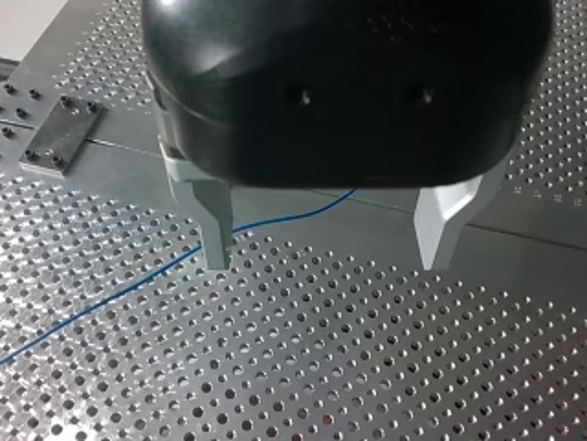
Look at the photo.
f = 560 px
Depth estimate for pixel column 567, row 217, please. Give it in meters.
0.555 meters from the camera.
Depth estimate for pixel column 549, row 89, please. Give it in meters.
0.659 meters from the camera.
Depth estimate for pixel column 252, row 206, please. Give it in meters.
0.548 meters from the camera.
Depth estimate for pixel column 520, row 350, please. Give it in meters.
0.475 meters from the camera.
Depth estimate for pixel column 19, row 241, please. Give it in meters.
0.516 meters from the camera.
